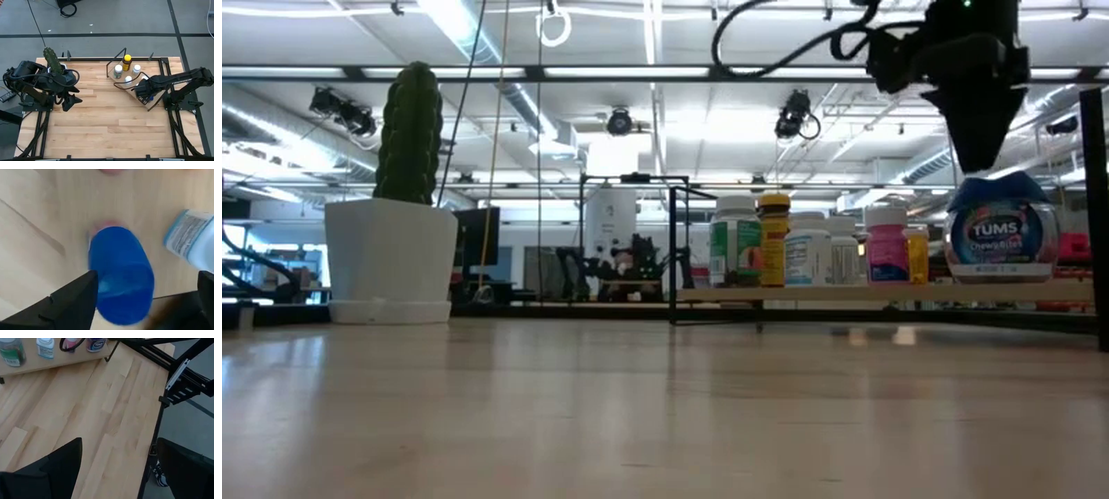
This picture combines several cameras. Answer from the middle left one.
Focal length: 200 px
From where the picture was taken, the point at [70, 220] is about 19.3 cm away.
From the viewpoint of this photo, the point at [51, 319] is 6.1 cm away.
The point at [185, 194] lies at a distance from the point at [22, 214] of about 17.8 cm.
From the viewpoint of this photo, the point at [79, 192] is 18.8 cm away.
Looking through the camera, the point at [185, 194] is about 20.1 cm away.
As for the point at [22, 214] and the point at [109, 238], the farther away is the point at [22, 214].
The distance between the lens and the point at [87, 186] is 18.7 cm.
